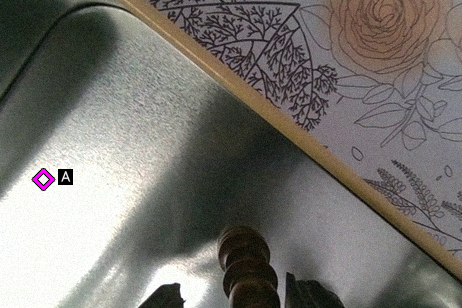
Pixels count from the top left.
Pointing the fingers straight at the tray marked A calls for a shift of 64 millimeters to the left and 20 millimeters up.
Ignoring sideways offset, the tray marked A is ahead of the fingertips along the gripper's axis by 30 millimeters.
